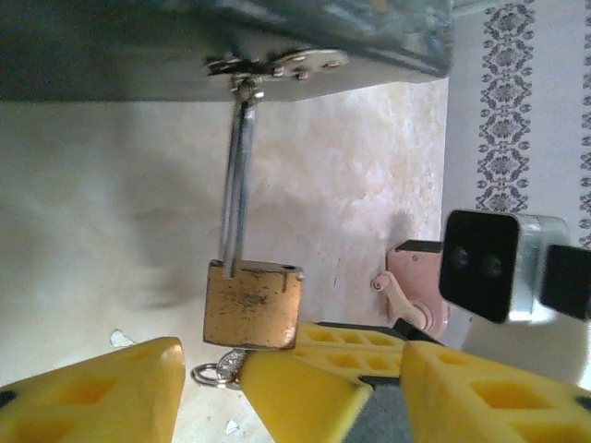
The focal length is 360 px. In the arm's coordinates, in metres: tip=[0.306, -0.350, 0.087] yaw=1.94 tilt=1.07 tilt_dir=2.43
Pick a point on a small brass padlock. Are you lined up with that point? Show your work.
Small brass padlock: at (251, 305)
Where the gripper would land, going straight down: (213, 337)
Error right in the image ≈ 0.007 m
Error up in the image ≈ 0.009 m
Image right, in the arm's axes = (cos(yaw), sin(yaw)) = (cos(1.94), sin(1.94)) = (-0.361, 0.933)
Image up, in the arm's axes = (-sin(yaw), cos(yaw)) = (-0.933, -0.361)
Move = error right · image right + error up · image up = 0.007 · (-0.361, 0.933) + 0.009 · (-0.933, -0.361) = (-0.011, 0.003) m
Target = tip + move = (0.306, -0.350) + (-0.011, 0.003) = (0.295, -0.347) m
Length of the move = √((-0.011)² + 0.003²) = 0.011 m
Lined up (within 0.02 m)? 0.011 < 0.02, so yes
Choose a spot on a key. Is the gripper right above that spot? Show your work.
Key: at (223, 368)
Where the gripper would land, going straight down: (213, 337)
Error right in the image ≈ 0.008 m
Error up in the image ≈ -0.013 m
Image right, in the arm's axes = (cos(yaw), sin(yaw)) = (cos(1.94), sin(1.94)) = (-0.361, 0.933)
Image up, in the arm's axes = (-sin(yaw), cos(yaw)) = (-0.933, -0.361)
Move = error right · image right + error up · image up = 0.008 · (-0.361, 0.933) + (-0.013) · (-0.933, -0.361) = (0.009, 0.012) m
Target = tip + move = (0.306, -0.350) + (0.009, 0.012) = (0.315, -0.338) m
Length of the move = √(0.009² + 0.012²) = 0.015 m
Lined up (within 0.02 m)? 0.015 < 0.02, so yes
